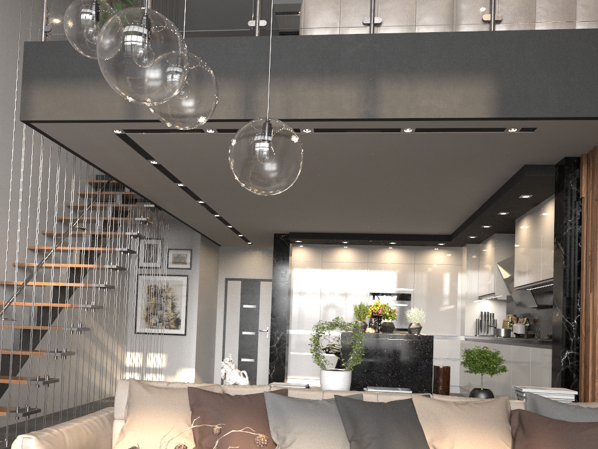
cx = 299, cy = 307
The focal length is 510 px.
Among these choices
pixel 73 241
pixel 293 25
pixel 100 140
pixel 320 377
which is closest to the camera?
pixel 320 377

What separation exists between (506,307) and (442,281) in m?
1.02

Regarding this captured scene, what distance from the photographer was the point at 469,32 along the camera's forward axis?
11.5 feet

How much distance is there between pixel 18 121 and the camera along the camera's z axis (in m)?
5.58

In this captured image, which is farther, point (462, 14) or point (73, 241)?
point (73, 241)

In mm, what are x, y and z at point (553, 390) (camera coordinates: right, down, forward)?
(1580, 515, 3175)

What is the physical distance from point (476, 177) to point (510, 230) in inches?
86.7

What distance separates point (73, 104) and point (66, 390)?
13.6 ft

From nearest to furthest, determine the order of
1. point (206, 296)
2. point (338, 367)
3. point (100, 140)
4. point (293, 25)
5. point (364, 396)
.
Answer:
1. point (364, 396)
2. point (293, 25)
3. point (100, 140)
4. point (338, 367)
5. point (206, 296)

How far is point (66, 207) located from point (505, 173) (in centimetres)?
523

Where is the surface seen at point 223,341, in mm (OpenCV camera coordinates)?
(-1402, 628, 9478)

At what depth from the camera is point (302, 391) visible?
3.10m

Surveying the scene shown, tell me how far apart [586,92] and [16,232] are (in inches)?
217

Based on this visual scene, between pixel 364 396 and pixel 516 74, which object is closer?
pixel 364 396

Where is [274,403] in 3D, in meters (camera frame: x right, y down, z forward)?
(-0.14, 0.53, 2.86)

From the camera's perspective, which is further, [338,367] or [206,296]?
[206,296]

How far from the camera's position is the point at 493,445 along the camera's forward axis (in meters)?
2.63

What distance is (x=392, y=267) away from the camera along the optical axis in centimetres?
817

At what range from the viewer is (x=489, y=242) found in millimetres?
7192

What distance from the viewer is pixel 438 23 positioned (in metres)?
3.60

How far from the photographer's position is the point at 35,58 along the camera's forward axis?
3.82 m

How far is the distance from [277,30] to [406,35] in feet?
18.0

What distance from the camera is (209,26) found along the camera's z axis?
12.4 ft
